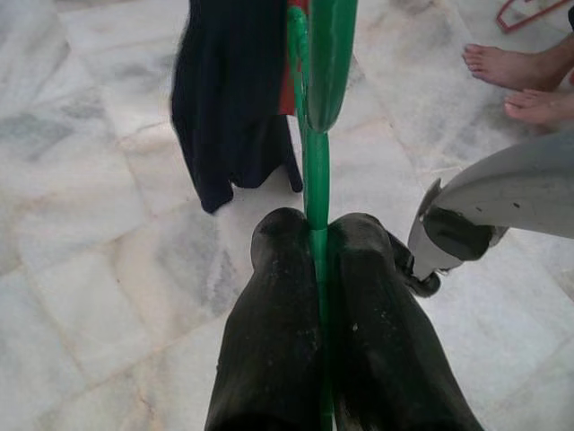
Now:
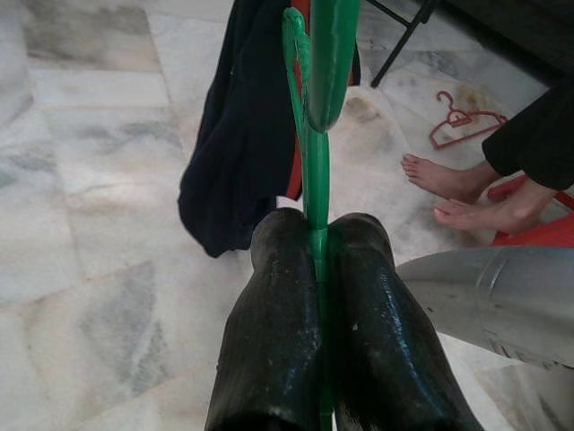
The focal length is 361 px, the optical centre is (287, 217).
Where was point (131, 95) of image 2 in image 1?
[161, 25]
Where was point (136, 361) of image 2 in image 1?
[211, 286]
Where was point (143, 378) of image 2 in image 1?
[220, 301]
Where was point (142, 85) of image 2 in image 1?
[170, 12]
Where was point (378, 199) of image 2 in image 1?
[437, 102]
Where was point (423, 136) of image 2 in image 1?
[489, 19]
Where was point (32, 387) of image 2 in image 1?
[128, 313]
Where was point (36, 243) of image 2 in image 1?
[103, 188]
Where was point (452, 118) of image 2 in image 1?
out of view
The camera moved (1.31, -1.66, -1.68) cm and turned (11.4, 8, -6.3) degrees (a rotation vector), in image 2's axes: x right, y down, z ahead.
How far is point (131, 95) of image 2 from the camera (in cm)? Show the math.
Same point in image 1: (161, 25)
Lens distortion: small
With the camera's turn undone = (161, 25) rotated by (-11.4, -8, 6.3) degrees = (133, 87)
Shift in y = 87 - 95 = -8 px, too small to triangulate
Estimated depth ≈ 88.4 cm
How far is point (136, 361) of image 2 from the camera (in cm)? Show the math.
Same point in image 1: (211, 286)
Lens distortion: small
With the camera's turn undone = (211, 286) rotated by (-11.4, -8, 6.3) degrees = (138, 356)
Shift in y = 356 - 361 = -5 px, too small to triangulate
Estimated depth ≈ 69.3 cm
